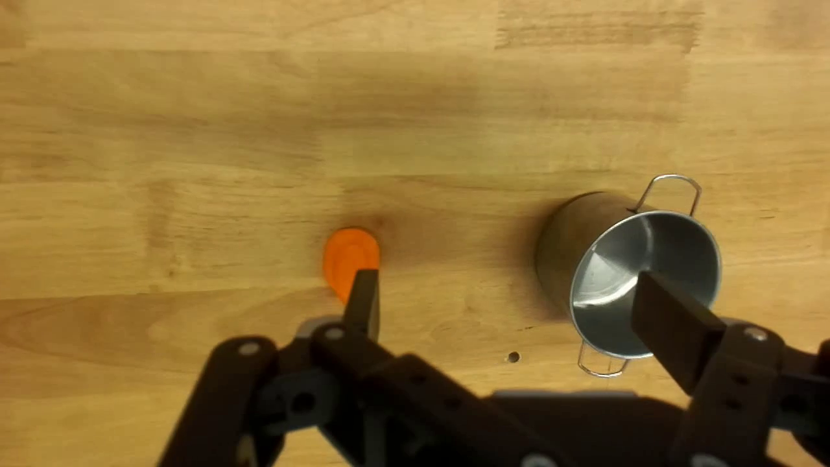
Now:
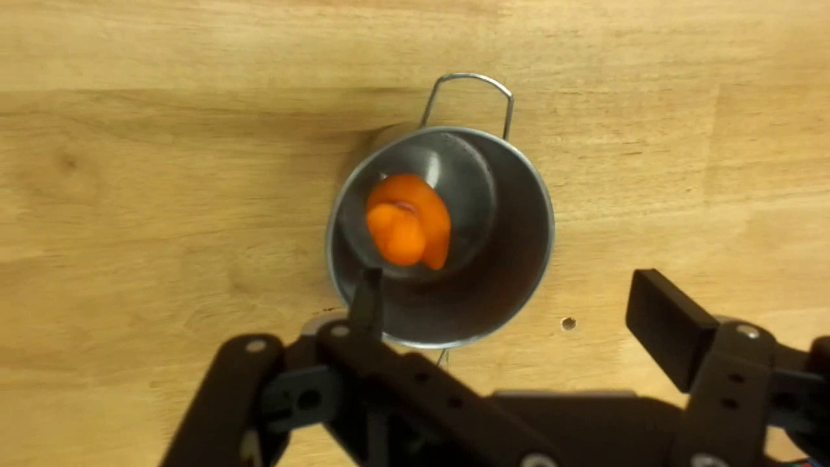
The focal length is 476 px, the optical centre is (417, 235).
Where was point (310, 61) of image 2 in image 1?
[543, 155]
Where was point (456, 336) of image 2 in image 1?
[646, 353]
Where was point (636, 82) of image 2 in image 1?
[774, 165]
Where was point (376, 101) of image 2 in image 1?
[583, 181]
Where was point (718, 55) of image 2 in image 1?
out of view
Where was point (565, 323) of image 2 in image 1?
hidden
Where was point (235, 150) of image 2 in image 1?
[484, 214]
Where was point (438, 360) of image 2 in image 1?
[602, 369]
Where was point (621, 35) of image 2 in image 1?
[765, 133]
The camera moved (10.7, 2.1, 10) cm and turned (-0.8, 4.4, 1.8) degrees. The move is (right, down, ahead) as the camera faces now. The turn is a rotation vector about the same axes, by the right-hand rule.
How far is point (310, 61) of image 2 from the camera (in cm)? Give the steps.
Same point in image 1: (543, 155)
Lens distortion: small
Corrected for the turn = (543, 155) rotated by (0.8, -4.4, -1.8) degrees = (502, 146)
Shift in x = 502 − 310 = 192 px
Pixels from centre = 502 − 417 = 85 px
Depth = (focal length × move right − pixels from centre × move ahead) / shift = (476 × 10.7 − 85 × 10) / 192 = (5093.2 − 850) / 192 = 4243.2 / 192 = 22.1 cm
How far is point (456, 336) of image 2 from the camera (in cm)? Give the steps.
Same point in image 1: (646, 353)
Lens distortion: small
Corrected for the turn = (646, 353) rotated by (0.8, -4.4, -1.8) degrees = (605, 336)
Shift in x = 605 − 456 = 149 px
Pixels from centre = 605 − 417 = 188 px
Depth = (focal length × move right − pixels from centre × move ahead) / shift = (476 × 10.7 − 188 × 10) / 149 = (5093.2 − 1880) / 149 = 3213.2 / 149 = 21.6 cm
